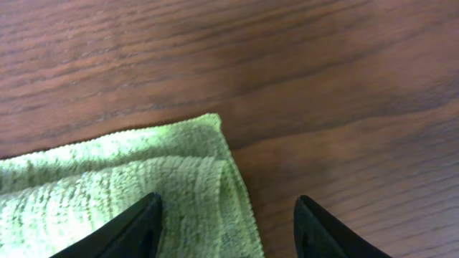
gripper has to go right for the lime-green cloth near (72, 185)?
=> no
